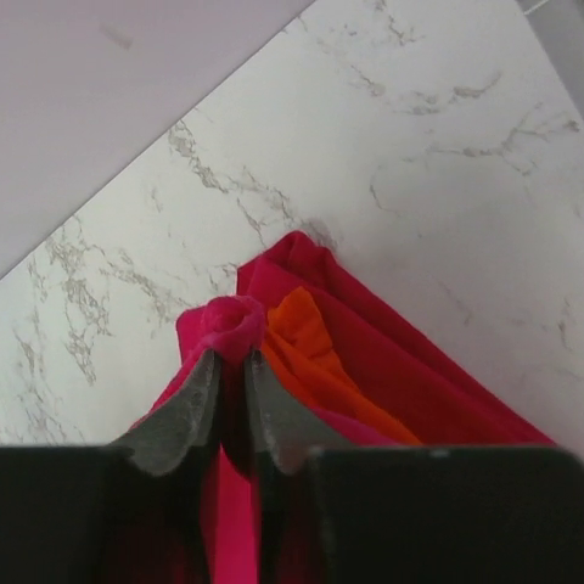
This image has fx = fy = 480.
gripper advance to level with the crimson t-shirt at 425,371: 3.5 centimetres.
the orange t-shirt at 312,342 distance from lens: 24.6 centimetres.
